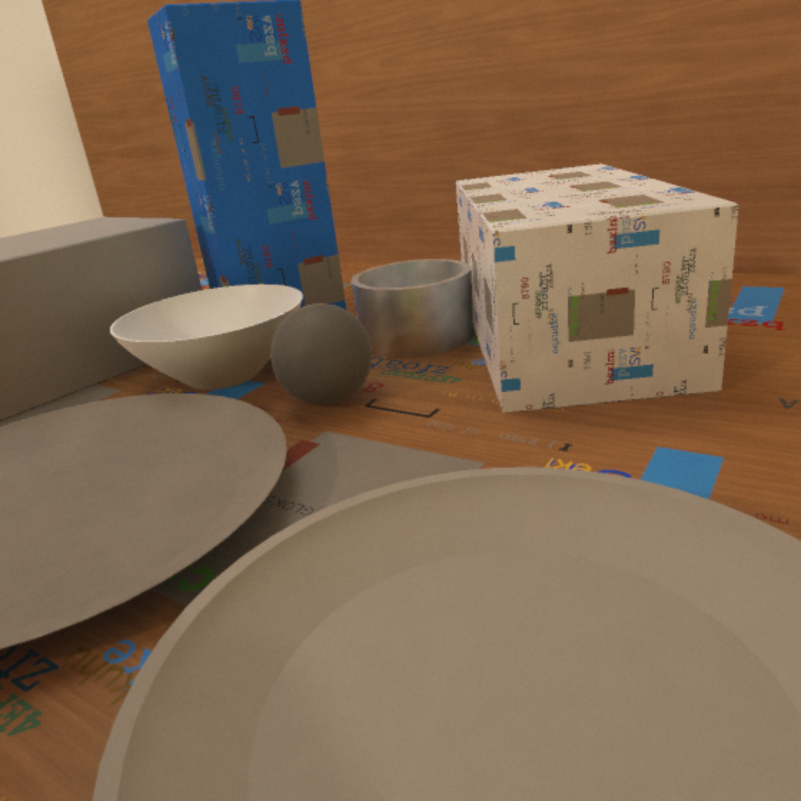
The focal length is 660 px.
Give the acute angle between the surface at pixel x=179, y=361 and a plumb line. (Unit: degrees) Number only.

37

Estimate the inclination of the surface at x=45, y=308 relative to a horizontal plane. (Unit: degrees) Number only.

90

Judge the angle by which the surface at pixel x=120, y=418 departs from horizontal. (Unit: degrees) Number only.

24

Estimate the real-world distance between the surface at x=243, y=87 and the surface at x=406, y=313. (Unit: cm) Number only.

14.7

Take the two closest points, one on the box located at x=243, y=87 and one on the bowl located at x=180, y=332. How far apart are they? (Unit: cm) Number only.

0.5

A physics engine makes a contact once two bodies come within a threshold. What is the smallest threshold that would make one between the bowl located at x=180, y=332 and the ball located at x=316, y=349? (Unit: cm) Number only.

0.9

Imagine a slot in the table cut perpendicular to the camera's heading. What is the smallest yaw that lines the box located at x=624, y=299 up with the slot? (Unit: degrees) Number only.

90

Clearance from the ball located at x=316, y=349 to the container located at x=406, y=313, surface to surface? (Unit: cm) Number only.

3.0

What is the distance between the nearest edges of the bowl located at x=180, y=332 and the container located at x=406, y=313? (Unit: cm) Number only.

2.6

